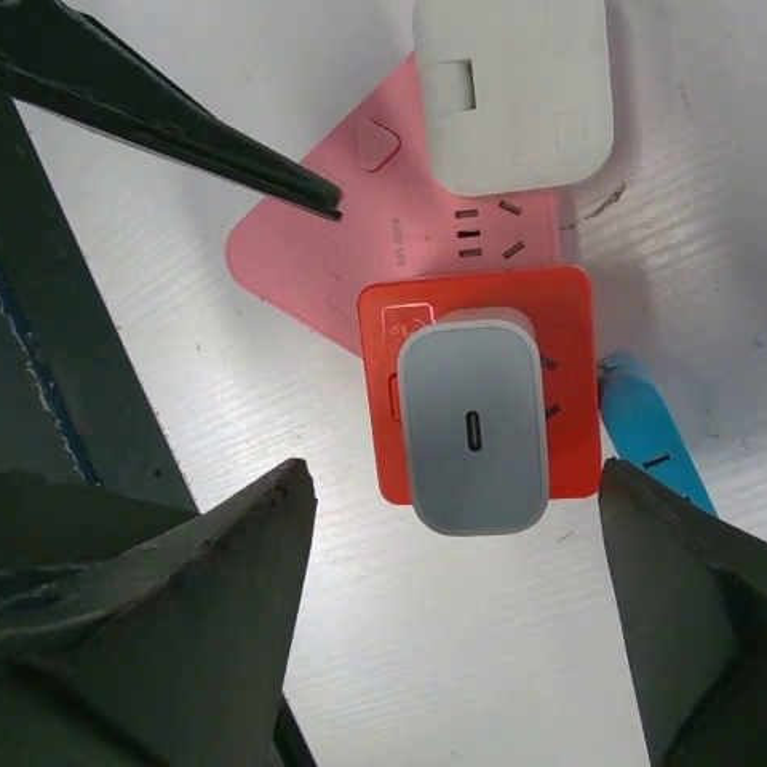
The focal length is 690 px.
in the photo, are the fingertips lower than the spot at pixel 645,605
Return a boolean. False
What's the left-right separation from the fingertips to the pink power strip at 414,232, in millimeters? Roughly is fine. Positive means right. -15
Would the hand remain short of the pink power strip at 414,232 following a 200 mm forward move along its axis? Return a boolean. False
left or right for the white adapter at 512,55 right
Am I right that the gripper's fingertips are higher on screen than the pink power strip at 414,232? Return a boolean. False
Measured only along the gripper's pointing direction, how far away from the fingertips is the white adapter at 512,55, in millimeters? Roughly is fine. 117
